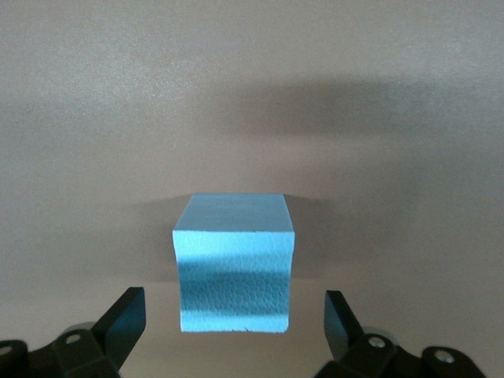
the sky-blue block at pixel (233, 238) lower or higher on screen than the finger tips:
higher
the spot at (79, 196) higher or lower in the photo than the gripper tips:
higher
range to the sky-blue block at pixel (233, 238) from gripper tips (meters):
0.05
